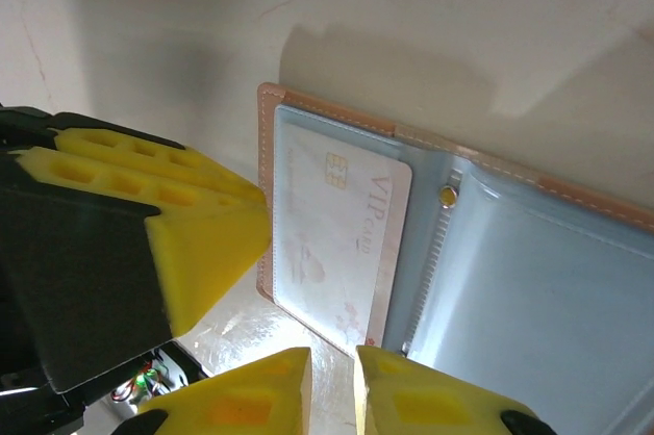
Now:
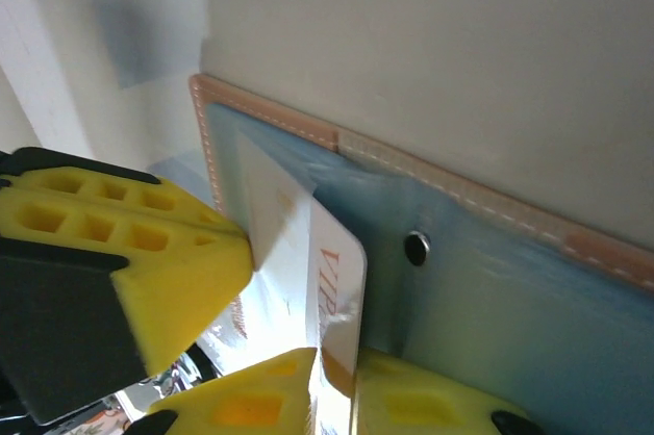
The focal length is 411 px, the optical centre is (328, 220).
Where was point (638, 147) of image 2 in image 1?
[562, 125]
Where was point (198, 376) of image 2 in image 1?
[185, 384]
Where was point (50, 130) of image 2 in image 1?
hidden
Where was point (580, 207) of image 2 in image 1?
[536, 159]
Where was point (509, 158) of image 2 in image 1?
[499, 136]
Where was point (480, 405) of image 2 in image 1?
on the gripper
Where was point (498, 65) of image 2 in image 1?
[494, 87]
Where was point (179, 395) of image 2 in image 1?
on the gripper
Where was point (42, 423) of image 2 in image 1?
moved
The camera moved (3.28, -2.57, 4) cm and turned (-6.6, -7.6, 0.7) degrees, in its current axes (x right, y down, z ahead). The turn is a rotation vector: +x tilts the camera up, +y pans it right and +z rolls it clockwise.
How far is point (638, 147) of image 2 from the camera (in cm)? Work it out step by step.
Same point in image 1: (562, 125)
Lens distortion: small
Corrected for the turn = (562, 125) rotated by (6.6, 7.6, -0.7) degrees = (650, 58)
Parallax in y = 58 - 147 = -89 px
Pixels from centre = 58 - 220 = -162 px
Depth = (focal length * move down - pixels from centre * move ahead) / parallax = (411 * (-2.57) - (-162) * 4) / (-89) = (-1056.27 - (-648)) / (-89) = -408.27 / (-89) = 4.6 cm
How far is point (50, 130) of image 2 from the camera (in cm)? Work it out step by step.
Same point in image 1: hidden, so can't triangulate
Depth by eye: about 39.8 cm
